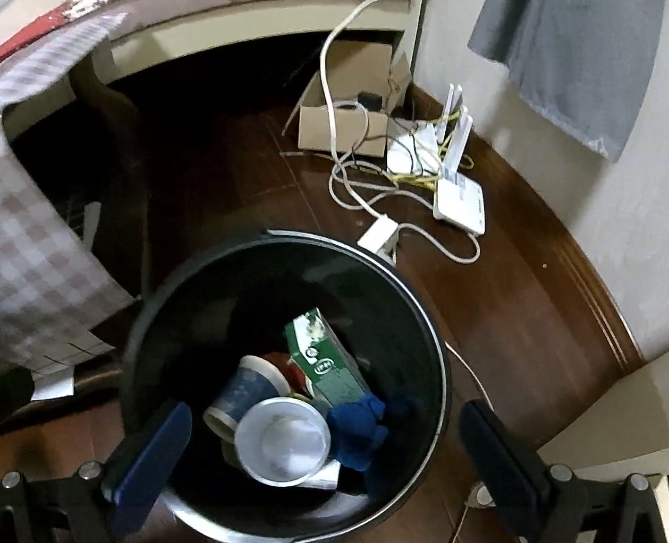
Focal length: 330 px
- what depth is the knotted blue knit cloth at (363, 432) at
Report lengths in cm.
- 27.6 centimetres
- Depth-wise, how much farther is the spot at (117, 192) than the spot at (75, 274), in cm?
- 34.9 centimetres
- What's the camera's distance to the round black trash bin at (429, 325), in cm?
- 22.8 centimetres
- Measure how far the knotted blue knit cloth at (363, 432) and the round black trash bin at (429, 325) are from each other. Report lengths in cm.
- 12.8 centimetres
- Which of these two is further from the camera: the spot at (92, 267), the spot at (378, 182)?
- the spot at (378, 182)
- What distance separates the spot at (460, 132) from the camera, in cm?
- 59.3 centimetres
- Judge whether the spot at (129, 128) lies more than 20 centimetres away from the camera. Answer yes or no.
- yes
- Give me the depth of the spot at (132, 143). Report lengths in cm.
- 57.7 centimetres
